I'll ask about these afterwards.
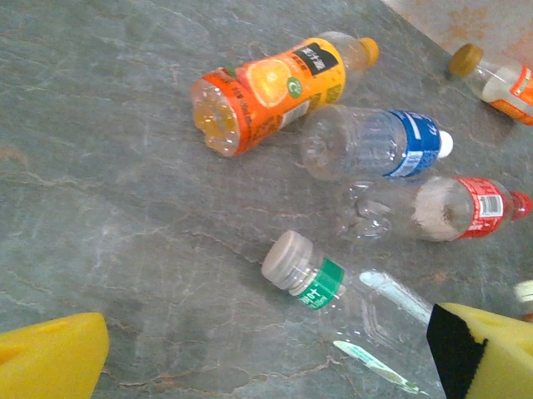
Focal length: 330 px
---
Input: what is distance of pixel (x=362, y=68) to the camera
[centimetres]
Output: 30.4 cm
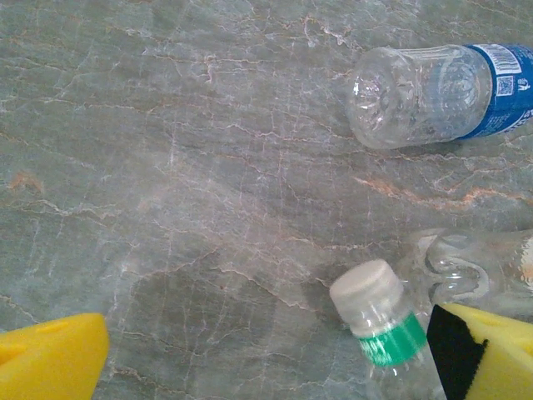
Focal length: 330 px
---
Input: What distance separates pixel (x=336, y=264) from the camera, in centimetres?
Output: 22.7 cm
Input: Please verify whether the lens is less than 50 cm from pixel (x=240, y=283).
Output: Yes
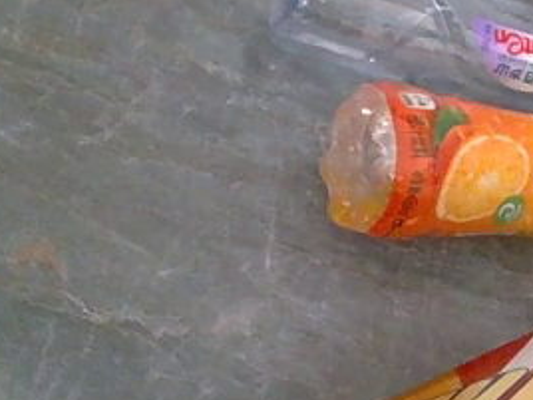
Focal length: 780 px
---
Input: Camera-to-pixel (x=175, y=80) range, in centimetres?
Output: 34.9 cm
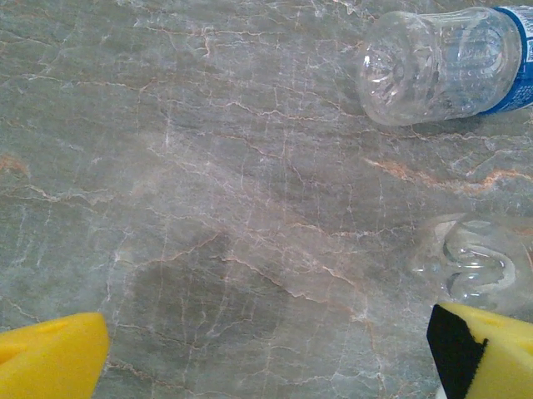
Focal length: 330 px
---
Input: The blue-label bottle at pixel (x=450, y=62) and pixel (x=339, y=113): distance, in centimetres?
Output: 7.1 cm
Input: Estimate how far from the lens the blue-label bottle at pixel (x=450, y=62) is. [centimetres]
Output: 17.5 cm
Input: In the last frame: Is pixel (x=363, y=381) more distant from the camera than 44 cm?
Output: No
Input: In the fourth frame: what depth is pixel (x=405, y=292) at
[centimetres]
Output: 21.4 cm
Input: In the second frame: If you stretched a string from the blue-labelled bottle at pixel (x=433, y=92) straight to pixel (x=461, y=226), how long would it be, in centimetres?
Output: 11.4 cm
